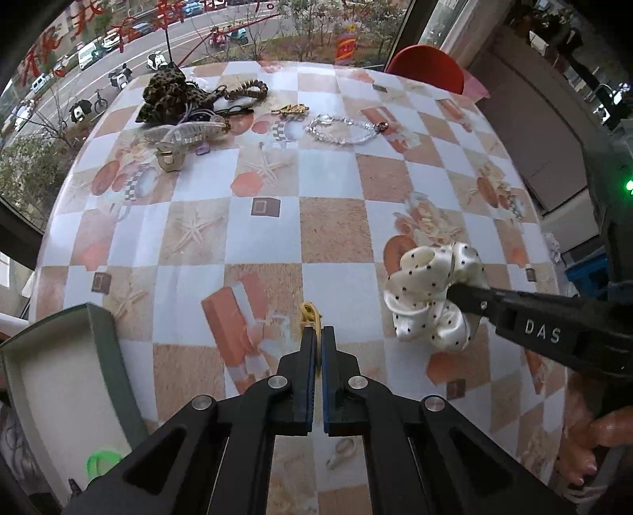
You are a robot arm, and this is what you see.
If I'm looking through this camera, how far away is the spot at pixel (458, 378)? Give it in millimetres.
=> Depth: 190 millimetres.
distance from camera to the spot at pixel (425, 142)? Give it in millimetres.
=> That's 284 millimetres.
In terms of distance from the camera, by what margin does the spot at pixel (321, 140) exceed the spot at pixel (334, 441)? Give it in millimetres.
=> About 91 millimetres further away.
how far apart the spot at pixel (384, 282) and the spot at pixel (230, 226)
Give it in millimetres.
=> roughly 142 millimetres
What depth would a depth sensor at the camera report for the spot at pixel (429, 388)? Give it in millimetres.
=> Approximately 184 millimetres.
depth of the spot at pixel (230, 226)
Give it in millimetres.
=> Depth: 201 millimetres.
